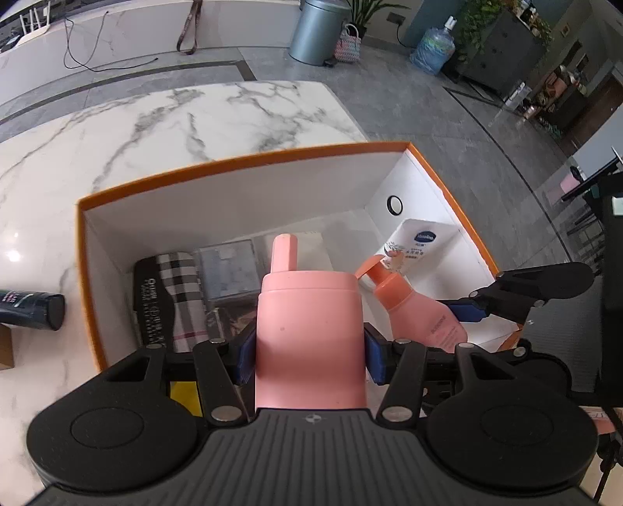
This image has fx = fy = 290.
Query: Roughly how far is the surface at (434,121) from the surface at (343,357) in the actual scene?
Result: About 66.7 inches, straight-line.
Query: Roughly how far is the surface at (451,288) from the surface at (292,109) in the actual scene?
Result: About 13.8 inches, straight-line.
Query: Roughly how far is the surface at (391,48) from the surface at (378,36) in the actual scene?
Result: About 7.6 inches, straight-line.
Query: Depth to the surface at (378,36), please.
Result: It's about 67.6 inches away.
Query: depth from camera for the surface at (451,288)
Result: Close to 10.6 inches.
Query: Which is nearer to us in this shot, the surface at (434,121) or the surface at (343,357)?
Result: The surface at (343,357) sits closer.
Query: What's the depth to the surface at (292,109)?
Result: Maybe 16.5 inches.
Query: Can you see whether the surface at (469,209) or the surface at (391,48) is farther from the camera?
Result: I think the surface at (391,48).
